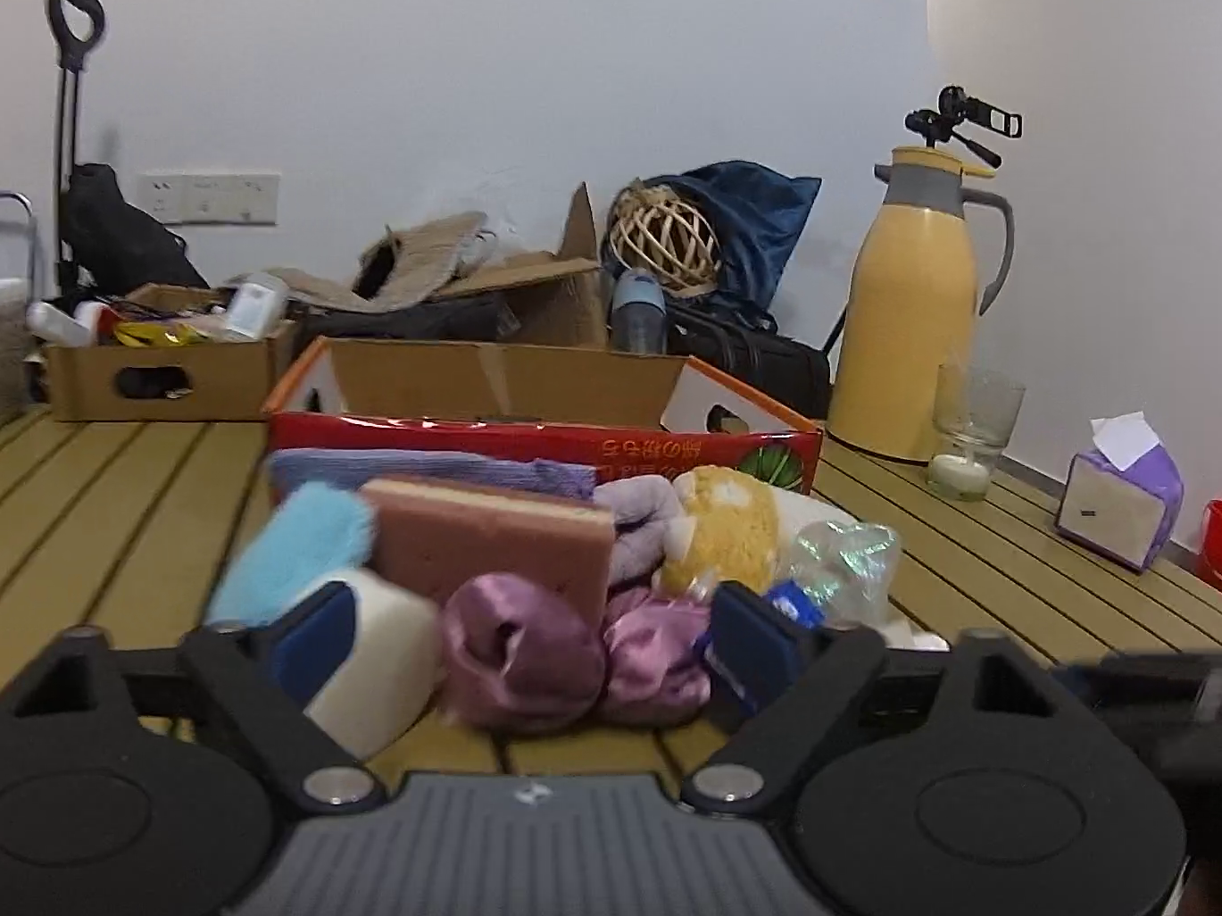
How wide is the purple satin scrunchie at (521,659) from the gripper's point of view in cm? Format: JSON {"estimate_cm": 5.2}
Which object lies further away from the lens, the purple satin scrunchie at (521,659) or the pink sponge at (442,534)? Format: JSON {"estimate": "pink sponge"}
In the actual world, the pink sponge at (442,534) is how far from the lilac towel at (348,470) in cm? Format: JSON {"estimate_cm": 5.0}
distance from camera to the red cardboard box at (417,385) in cm? Format: JSON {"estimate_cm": 55.1}
